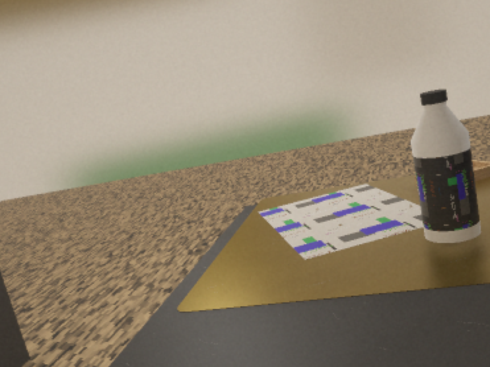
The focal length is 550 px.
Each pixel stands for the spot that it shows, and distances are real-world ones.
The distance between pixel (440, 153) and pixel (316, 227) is 25.0 cm.
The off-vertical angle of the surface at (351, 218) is 90°.
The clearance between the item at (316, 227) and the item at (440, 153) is 1.6 cm.
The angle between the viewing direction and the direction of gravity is 79°.
